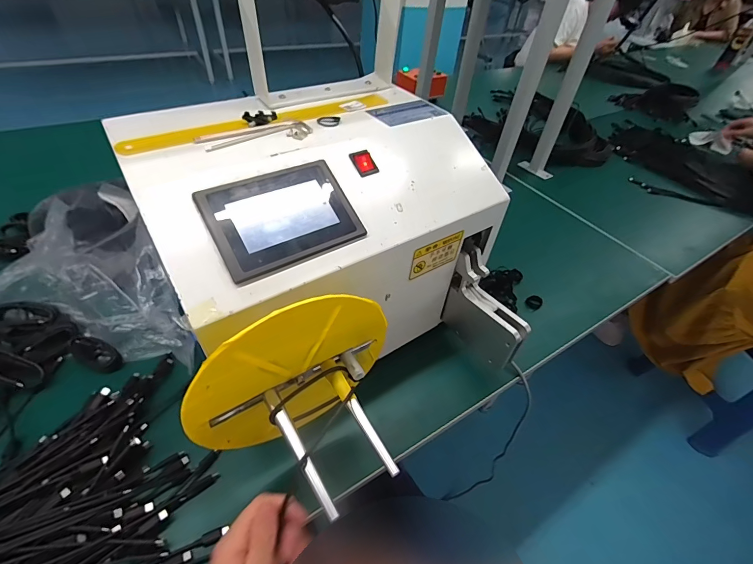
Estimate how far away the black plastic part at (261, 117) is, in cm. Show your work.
Opposite edges: (242, 119), (277, 117)
Actual size: about 4.2 cm
Size in pixels = sqrt((277 - 242)^2 + (119 - 117)^2) = 35 px
Focal length: about 360 px
Depth = focal length * actual size / size in pixels = 360 * 4.2 / 35 = 43.2 cm
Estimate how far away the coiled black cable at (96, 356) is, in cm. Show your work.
Opposite edges: (71, 341), (121, 368)
Actual size: about 8.1 cm
Size in pixels = sqrt((121 - 71)^2 + (368 - 341)^2) = 57 px
Depth = focal length * actual size / size in pixels = 360 * 8.1 / 57 = 51.2 cm
